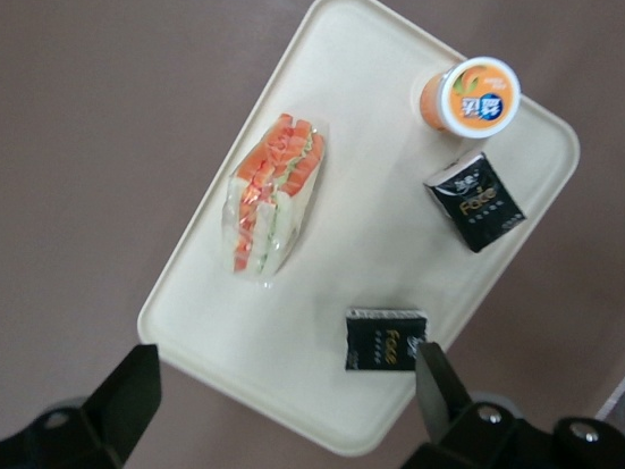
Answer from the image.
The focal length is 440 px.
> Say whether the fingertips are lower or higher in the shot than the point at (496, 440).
Higher
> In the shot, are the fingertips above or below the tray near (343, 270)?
Below
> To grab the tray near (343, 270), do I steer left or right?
Right
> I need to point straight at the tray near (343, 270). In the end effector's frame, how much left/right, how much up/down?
Right by 3.1 cm; down by 4.7 cm
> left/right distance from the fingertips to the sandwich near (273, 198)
Left by 2.1 cm
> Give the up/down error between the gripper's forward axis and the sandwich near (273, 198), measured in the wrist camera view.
Up by 3.4 cm
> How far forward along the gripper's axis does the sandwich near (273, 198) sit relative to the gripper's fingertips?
Around 14.5 cm
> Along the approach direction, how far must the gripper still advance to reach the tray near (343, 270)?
Around 24.9 cm
